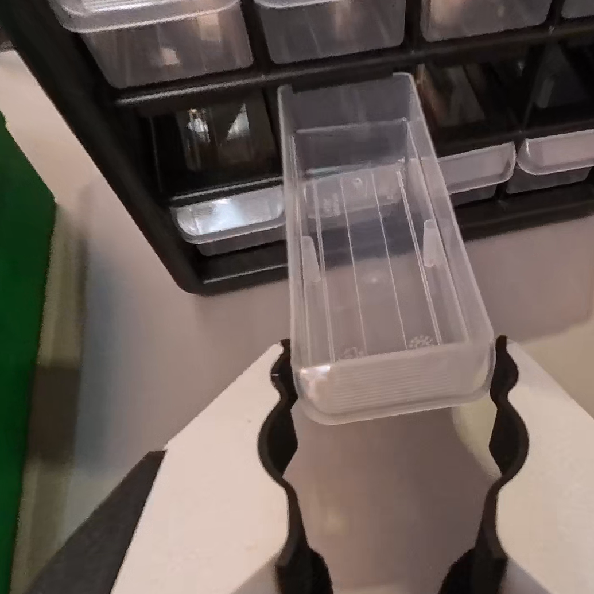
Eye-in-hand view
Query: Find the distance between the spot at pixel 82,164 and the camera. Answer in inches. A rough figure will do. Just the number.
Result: 15
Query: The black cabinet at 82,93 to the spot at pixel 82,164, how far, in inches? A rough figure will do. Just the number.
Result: 8
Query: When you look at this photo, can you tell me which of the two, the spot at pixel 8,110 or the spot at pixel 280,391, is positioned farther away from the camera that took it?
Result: spot at pixel 8,110
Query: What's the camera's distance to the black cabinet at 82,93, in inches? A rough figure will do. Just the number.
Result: 8
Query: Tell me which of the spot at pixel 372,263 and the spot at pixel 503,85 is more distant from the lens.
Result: spot at pixel 503,85
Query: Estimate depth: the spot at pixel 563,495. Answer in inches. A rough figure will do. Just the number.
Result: 3
